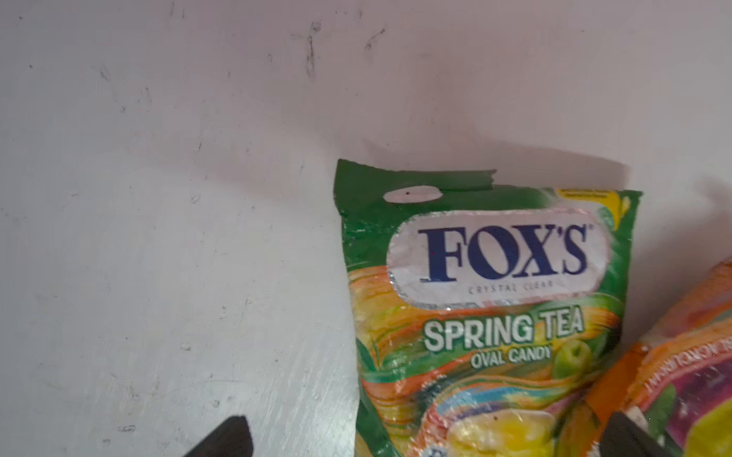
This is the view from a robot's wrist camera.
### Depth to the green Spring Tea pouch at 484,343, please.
The camera is 5.2 in from the green Spring Tea pouch at 484,343.

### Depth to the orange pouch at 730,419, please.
The camera is 4.9 in from the orange pouch at 730,419.

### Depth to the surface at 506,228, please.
The camera is 5.2 in from the surface at 506,228.

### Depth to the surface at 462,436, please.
The camera is 5.3 in from the surface at 462,436.

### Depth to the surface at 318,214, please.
The camera is 6.6 in from the surface at 318,214.

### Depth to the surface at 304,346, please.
The camera is 6.9 in from the surface at 304,346.

